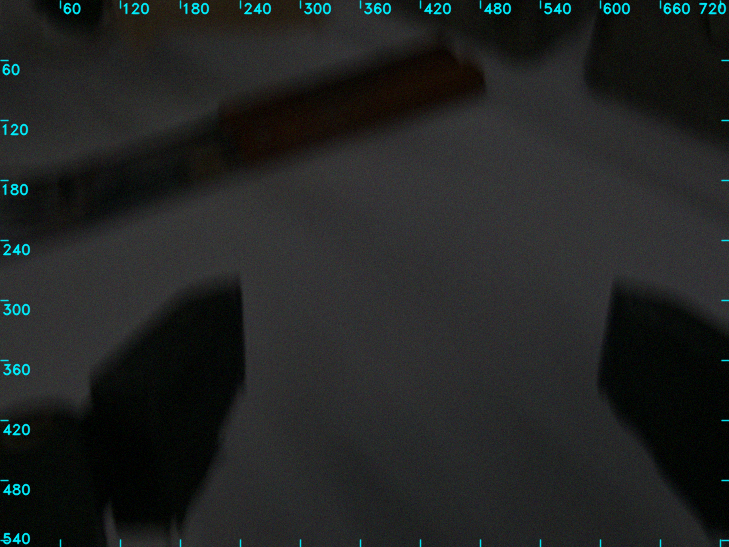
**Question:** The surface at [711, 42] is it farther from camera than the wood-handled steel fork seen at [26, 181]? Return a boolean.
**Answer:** false

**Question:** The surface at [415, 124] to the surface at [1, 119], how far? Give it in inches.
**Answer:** ~7.2 inches

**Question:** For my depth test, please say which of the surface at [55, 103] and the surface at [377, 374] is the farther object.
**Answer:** the surface at [55, 103]

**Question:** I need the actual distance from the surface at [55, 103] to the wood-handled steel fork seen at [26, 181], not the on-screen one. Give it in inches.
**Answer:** ~2.2 inches

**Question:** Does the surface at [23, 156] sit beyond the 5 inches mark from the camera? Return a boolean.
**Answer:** true

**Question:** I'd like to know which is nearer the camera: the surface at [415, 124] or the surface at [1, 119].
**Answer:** the surface at [415, 124]

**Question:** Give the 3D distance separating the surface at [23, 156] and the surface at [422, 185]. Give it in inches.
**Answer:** ~6.4 inches

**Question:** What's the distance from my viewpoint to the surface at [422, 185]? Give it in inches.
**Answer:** ~6.6 inches

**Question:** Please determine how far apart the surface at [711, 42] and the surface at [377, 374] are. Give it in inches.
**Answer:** ~5.6 inches

